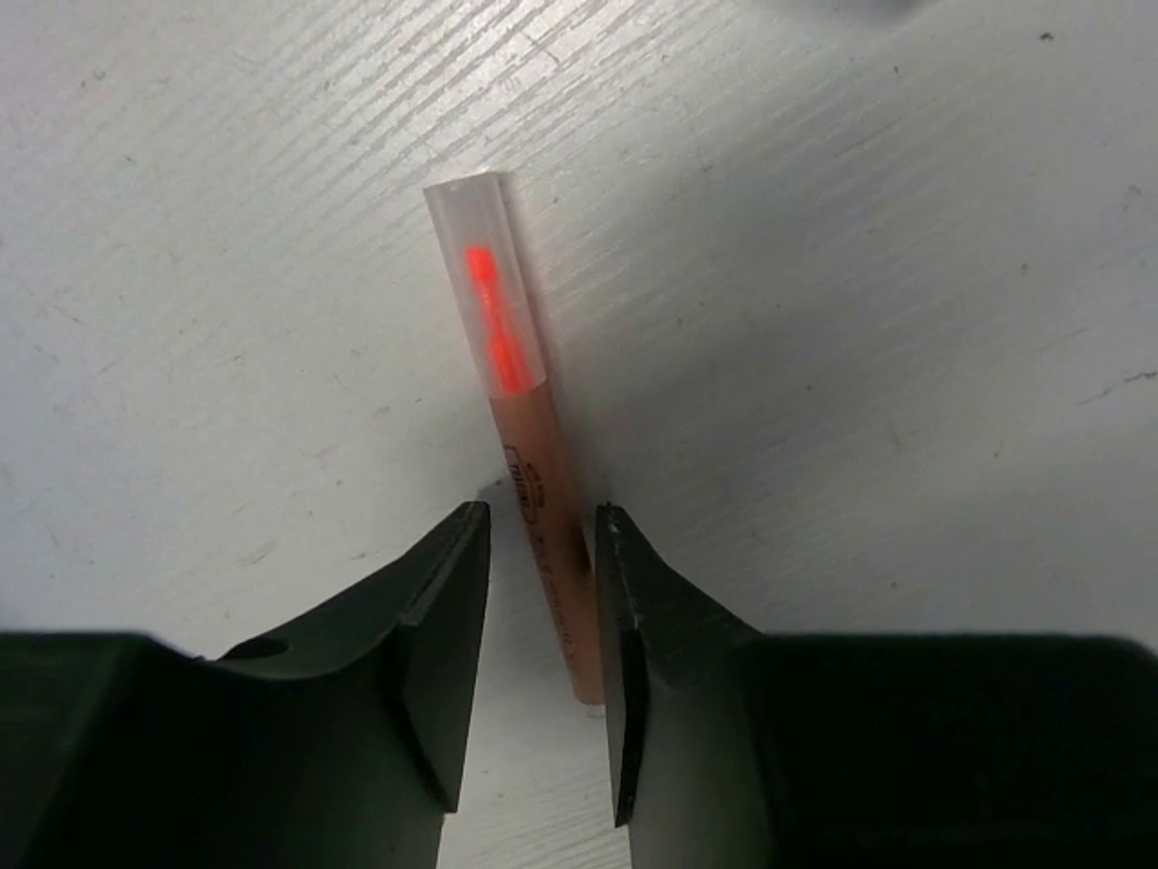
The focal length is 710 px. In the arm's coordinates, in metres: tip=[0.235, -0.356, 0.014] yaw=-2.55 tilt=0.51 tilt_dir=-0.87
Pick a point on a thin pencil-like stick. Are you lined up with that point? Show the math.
Thin pencil-like stick: pixel (527, 455)
Spot straight below the gripper: (539, 521)
Error right in the image ≈ -0.001 m
Error up in the image ≈ 0.016 m
Image right, in the arm's axes = (cos(yaw), sin(yaw)) = (cos(-2.55), sin(-2.55)) = (-0.830, -0.558)
Image up, in the arm's axes = (-sin(yaw), cos(yaw)) = (0.558, -0.830)
Move = error right × image right + error up × image up = -0.001 × (-0.830, -0.558) + 0.016 × (0.558, -0.830) = (0.010, -0.013) m
New position = tip + move = (0.235, -0.356) + (0.010, -0.013) = (0.245, -0.369) m
Length of the move = √(0.010² + (-0.013)²) = 0.016 m
Lined up (within 0.02 m)? 0.016 < 0.02, so yes
